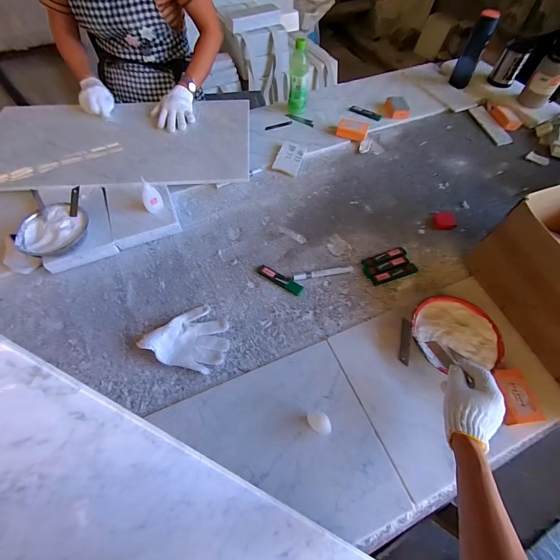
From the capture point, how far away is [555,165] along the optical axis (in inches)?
36.45

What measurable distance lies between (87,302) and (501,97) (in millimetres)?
1493

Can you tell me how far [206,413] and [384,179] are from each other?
788 millimetres

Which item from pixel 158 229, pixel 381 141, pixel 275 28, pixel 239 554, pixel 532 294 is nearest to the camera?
pixel 239 554

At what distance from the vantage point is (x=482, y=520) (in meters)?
0.329

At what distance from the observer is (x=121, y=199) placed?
0.764 m

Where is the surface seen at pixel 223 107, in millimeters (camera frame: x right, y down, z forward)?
(-184, -559, 978)

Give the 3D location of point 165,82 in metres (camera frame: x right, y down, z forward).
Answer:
(-0.412, -0.712, 1.087)

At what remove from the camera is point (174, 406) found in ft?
1.819

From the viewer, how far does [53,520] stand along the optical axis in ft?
0.937

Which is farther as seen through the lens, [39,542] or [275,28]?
[275,28]

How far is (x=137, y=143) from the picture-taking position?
2.934 feet

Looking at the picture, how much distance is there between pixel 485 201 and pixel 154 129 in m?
1.004

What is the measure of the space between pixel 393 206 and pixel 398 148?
0.847ft

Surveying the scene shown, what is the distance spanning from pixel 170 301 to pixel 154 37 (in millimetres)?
854

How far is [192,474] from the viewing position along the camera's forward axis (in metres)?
0.322

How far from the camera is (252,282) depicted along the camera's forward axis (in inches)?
27.86

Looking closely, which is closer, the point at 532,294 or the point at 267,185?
the point at 532,294

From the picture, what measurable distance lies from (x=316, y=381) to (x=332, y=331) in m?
0.115

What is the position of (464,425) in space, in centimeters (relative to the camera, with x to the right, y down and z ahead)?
(24.8, 19.6, 40.5)

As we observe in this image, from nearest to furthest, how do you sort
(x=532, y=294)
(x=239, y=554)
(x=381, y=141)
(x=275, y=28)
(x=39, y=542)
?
1. (x=39, y=542)
2. (x=239, y=554)
3. (x=532, y=294)
4. (x=381, y=141)
5. (x=275, y=28)

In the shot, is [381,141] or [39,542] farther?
[381,141]

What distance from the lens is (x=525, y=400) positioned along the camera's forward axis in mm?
525
